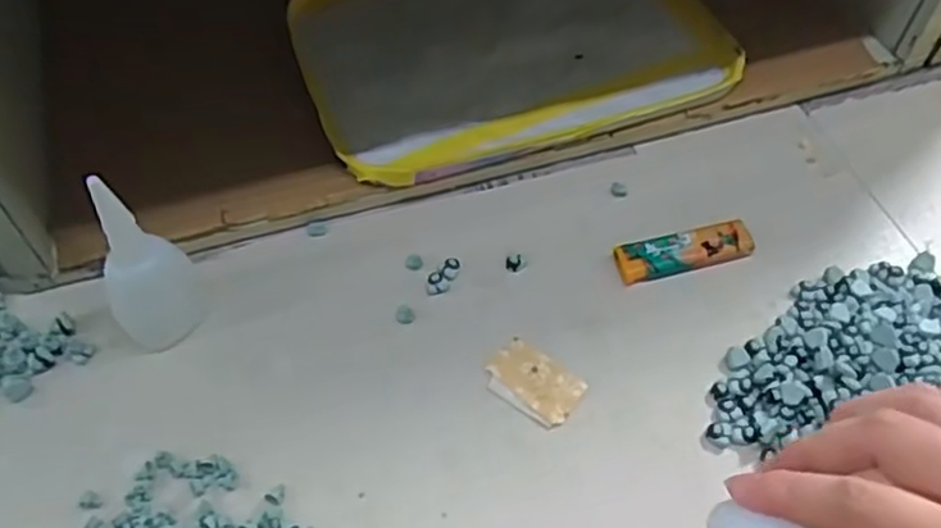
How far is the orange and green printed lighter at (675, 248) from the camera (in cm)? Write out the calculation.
Edges: (617, 267), (751, 236)
Physical span ≈ 7.8 cm
Apparent span = √((751 - 617)² + (267 - 236)²) = 138 px
Focal length ≈ 810 px
Distance = focal length · physical span / apparent span = 810 · 7.8 / 138 = 45.8 cm
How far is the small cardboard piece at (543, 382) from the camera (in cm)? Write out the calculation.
Edges: (492, 356), (573, 410)
Physical span ≈ 5.0 cm
Apparent span = √((573 - 492)² + (410 - 356)²) = 97 px
Distance = focal length · physical span / apparent span = 810 · 5.0 / 97 = 41.8 cm
